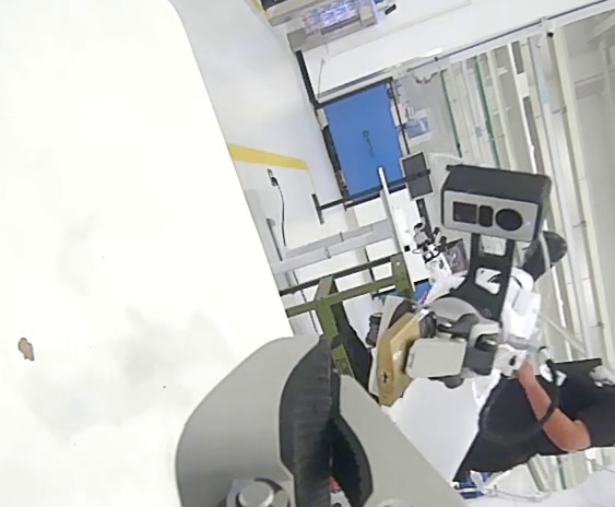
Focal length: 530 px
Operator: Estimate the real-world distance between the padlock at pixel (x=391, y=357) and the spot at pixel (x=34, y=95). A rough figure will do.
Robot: 335 mm
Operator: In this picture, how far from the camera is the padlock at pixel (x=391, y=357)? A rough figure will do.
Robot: 277 mm
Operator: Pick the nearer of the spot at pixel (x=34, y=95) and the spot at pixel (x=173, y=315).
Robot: The spot at pixel (x=34, y=95)
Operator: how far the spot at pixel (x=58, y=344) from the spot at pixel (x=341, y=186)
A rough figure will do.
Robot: 5589 mm
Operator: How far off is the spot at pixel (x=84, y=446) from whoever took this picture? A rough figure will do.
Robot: 328 mm
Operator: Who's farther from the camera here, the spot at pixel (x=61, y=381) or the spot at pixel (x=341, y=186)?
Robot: The spot at pixel (x=341, y=186)
